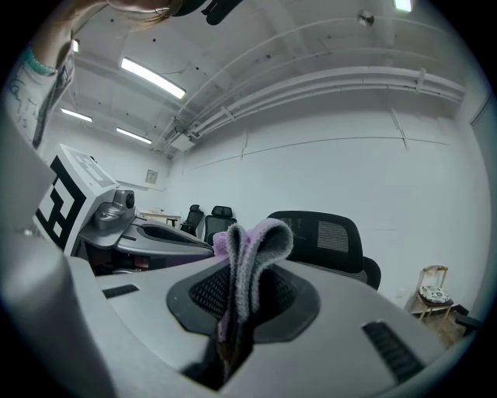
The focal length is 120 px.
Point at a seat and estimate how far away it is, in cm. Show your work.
Location: (221, 218)
Edges: (205, 234), (231, 208)
Apparent size = √((231 − 205)² + (234 − 208)²) = 37 px
Actual size ≈ 58.1 cm
Depth = focal length × actual size ÷ apparent size = 120 × 58.1 ÷ 37 = 188.4 cm
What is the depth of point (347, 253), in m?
0.254
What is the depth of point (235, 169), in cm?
207.3
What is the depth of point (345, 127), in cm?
113.2
